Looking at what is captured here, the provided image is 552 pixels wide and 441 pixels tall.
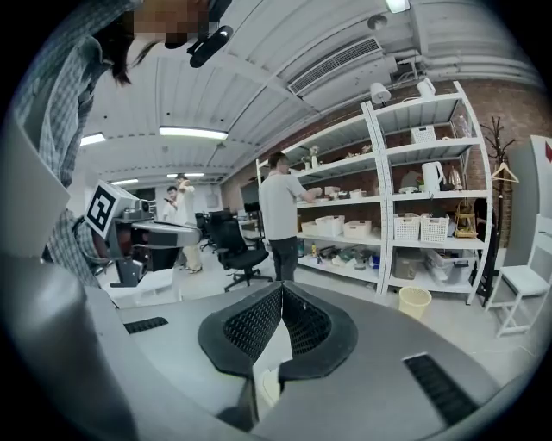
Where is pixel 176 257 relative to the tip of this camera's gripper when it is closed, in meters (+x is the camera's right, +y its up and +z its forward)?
(-0.177, -0.011, 0.081)

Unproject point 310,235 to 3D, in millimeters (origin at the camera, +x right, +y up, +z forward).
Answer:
(385, -198, 1694)

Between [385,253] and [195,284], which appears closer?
[385,253]

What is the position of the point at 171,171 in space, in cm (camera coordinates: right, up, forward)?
(-384.0, 170.0, 359.0)

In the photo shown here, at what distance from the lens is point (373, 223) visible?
5.456 feet

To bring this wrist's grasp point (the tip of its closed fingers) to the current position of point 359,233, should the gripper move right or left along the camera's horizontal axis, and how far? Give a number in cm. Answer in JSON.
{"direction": "right", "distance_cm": 81.2}

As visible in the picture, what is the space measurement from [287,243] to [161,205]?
19.053 feet

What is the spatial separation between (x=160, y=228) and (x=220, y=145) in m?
3.040

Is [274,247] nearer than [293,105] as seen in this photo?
Yes

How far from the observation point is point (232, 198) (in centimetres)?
512.6

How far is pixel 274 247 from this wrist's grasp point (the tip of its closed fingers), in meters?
1.224

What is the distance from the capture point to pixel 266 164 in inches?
88.23

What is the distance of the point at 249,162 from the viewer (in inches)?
146.79

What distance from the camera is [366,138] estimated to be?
56.91 inches

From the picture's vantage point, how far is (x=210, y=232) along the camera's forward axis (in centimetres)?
167.6

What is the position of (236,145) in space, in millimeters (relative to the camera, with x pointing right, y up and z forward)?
(-1247, 2099, 3226)

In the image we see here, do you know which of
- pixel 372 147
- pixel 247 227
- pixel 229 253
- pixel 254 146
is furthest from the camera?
pixel 247 227

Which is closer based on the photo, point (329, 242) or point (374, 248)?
point (374, 248)

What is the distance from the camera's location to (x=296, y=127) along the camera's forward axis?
2.234 m

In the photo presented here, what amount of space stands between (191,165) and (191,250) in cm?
347.1

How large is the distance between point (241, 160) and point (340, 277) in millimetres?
4412

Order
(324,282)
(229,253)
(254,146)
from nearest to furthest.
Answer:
(324,282) < (229,253) < (254,146)

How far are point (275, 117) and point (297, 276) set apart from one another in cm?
301.2

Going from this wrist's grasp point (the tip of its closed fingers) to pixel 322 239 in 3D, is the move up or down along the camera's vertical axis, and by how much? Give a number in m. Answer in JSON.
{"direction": "down", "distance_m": 0.177}

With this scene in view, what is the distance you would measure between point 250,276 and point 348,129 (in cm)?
223.4

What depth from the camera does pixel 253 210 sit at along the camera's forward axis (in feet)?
10.567

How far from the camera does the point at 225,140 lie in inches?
113.56
